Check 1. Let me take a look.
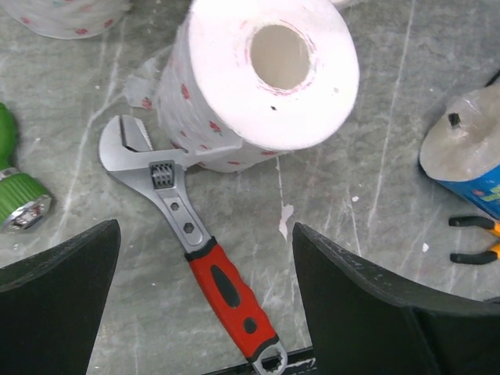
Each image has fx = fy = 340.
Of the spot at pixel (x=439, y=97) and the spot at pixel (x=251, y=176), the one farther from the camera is the spot at pixel (x=439, y=97).
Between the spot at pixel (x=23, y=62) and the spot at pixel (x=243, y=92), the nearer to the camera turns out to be the spot at pixel (x=243, y=92).
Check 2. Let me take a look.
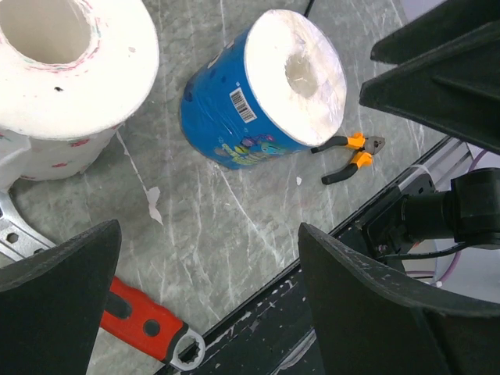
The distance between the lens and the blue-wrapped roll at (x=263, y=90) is 24.0cm.
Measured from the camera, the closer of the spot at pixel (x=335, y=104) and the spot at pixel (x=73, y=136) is the spot at pixel (x=73, y=136).
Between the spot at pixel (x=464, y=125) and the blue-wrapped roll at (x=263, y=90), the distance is 12.2cm.
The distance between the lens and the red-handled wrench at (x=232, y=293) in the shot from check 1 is 27.7cm.
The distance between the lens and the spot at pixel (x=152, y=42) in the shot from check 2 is 18.0cm.
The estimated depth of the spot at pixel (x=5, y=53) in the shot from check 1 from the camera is 23.6cm.
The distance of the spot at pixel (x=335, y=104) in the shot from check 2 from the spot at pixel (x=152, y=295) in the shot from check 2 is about 21.9cm.
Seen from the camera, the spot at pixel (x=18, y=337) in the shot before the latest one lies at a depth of 6.8cm.
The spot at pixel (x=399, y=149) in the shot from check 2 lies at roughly 53.9cm from the camera.
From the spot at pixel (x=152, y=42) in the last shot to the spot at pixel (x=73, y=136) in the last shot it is 7.0cm.
